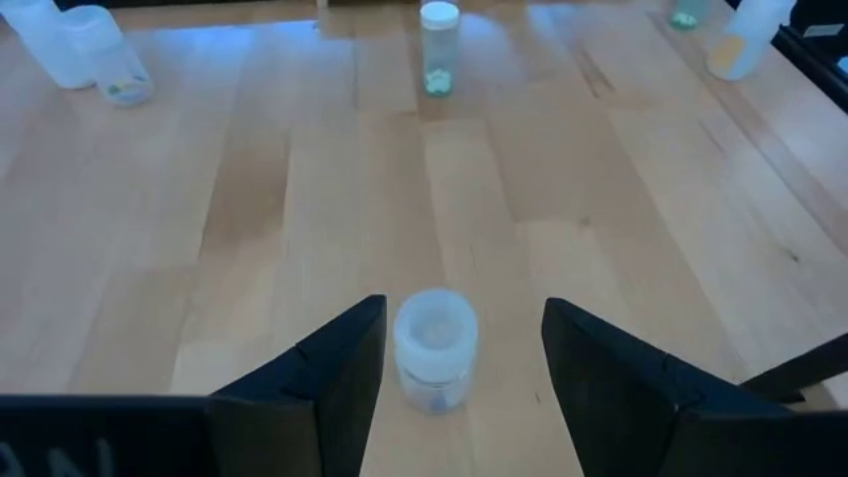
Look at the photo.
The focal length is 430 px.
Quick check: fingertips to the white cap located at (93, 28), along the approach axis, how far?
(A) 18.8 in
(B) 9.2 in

(B) 9.2 in

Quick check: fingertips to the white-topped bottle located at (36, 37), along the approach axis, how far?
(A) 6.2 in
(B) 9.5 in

(B) 9.5 in

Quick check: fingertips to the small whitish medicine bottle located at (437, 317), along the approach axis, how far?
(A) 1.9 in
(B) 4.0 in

(A) 1.9 in

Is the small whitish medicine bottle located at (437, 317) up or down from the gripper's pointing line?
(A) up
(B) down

(B) down

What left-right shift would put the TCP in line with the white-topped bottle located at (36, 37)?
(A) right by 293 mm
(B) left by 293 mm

(B) left by 293 mm

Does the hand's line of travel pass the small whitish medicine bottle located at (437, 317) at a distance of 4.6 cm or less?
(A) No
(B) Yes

(B) Yes

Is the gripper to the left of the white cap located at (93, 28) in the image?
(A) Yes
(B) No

(B) No

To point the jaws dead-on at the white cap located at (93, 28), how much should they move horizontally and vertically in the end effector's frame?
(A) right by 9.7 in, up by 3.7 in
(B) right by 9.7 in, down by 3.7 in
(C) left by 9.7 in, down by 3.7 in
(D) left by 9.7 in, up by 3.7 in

(D) left by 9.7 in, up by 3.7 in

